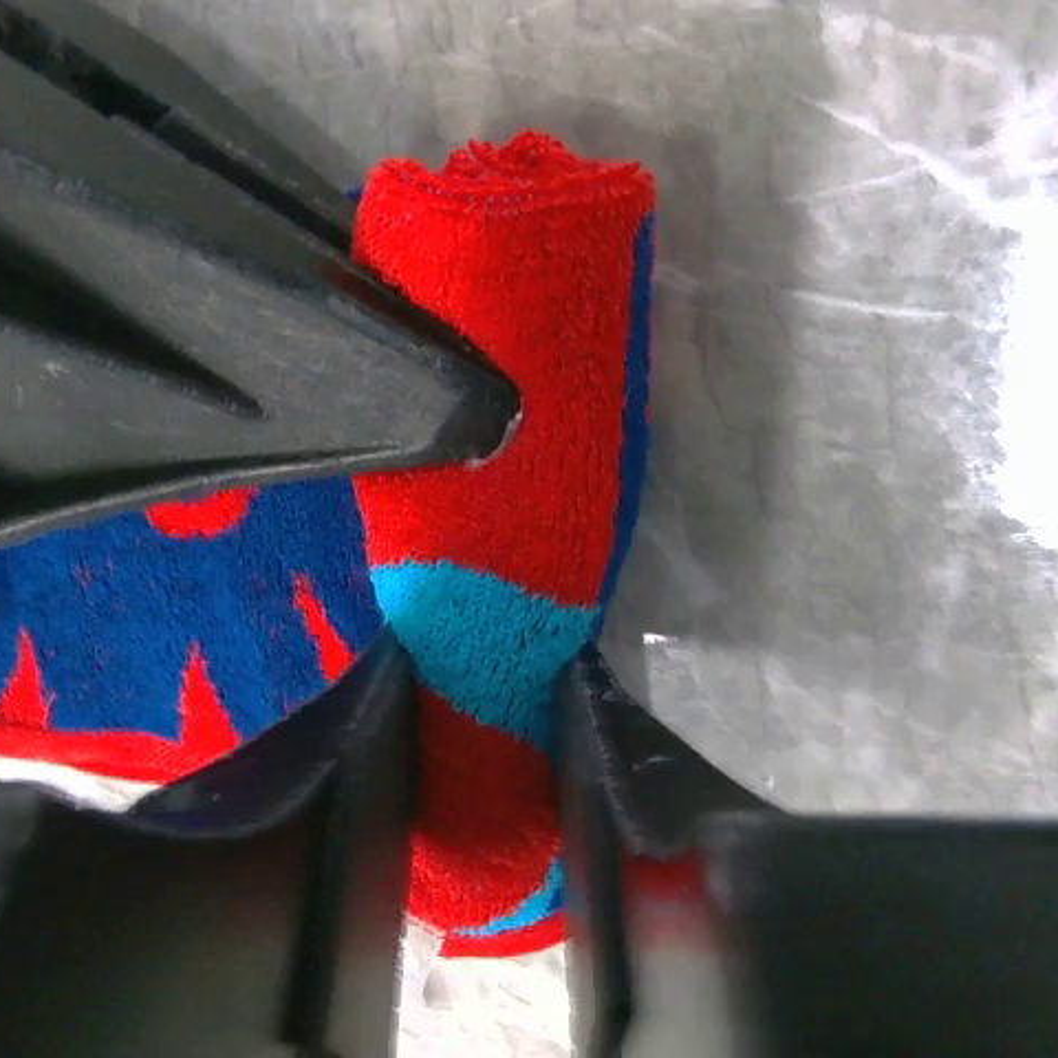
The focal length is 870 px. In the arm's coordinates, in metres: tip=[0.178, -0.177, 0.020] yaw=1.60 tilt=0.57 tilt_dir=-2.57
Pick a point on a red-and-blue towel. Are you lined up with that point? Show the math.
Red-and-blue towel: pixel (153, 638)
Spot straight below the gripper: (496, 637)
Offset right in the image ~ -0.089 m
Offset up in the image ~ -0.024 m
Image right, in the arm's axes = (cos(yaw), sin(yaw)) = (cos(1.60), sin(1.60)) = (-0.029, 1.000)
Image up, in the arm's axes = (-sin(yaw), cos(yaw)) = (-1.000, -0.029)
Move = offset right * image right + offset up * image up = -0.089 * (-0.029, 1.000) + (-0.024) * (-1.000, -0.029) = (0.027, -0.088) m
New position = tip + move = (0.178, -0.177) + (0.027, -0.088) = (0.205, -0.265) m
Length of the move = sqrt(0.027**2 + (-0.088)**2) = 0.092 m
Lined up (within 0.02 m)? 0.092 >= 0.02, so no
